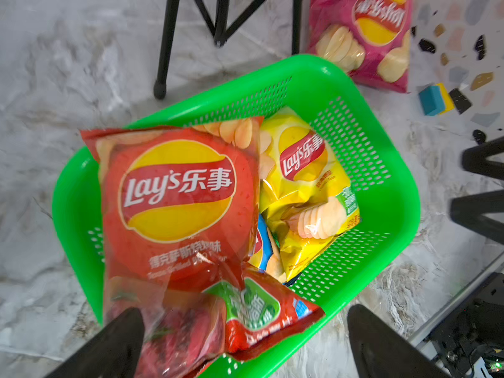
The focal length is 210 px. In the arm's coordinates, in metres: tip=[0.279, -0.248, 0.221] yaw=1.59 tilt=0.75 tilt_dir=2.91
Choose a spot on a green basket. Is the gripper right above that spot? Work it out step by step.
Green basket: at (303, 83)
Where the gripper would land: (228, 293)
Error right in the image ≈ 0.113 m
Error up in the image ≈ 0.238 m
Image right, in the arm's axes = (cos(yaw), sin(yaw)) = (cos(1.59), sin(1.59)) = (-0.019, 1.000)
Image up, in the arm's axes = (-sin(yaw), cos(yaw)) = (-1.000, -0.019)
Move = error right × image right + error up × image up = 0.113 × (-0.019, 1.000) + 0.238 × (-1.000, -0.019) = (-0.240, 0.108) m
Goal = tip + move = (0.279, -0.248) + (-0.240, 0.108) = (0.039, -0.140) m
Distance to move = √((-0.240)² + 0.108²) = 0.263 m
Lined up (within 0.02 m)? 0.263 ≥ 0.02, so no
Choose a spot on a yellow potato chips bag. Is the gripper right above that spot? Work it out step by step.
Yellow potato chips bag: at (308, 203)
Where the gripper would land: (228, 293)
Error right in the image ≈ 0.109 m
Error up in the image ≈ 0.078 m
Image right, in the arm's axes = (cos(yaw), sin(yaw)) = (cos(1.59), sin(1.59)) = (-0.019, 1.000)
Image up, in the arm's axes = (-sin(yaw), cos(yaw)) = (-1.000, -0.019)
Move = error right × image right + error up × image up = 0.109 × (-0.019, 1.000) + 0.078 × (-1.000, -0.019) = (-0.080, 0.108) m
Goal = tip + move = (0.279, -0.248) + (-0.080, 0.108) = (0.199, -0.140) m
Distance to move = √((-0.080)² + 0.108²) = 0.134 m
Lined up (within 0.02 m)? 0.134 ≥ 0.02, so no
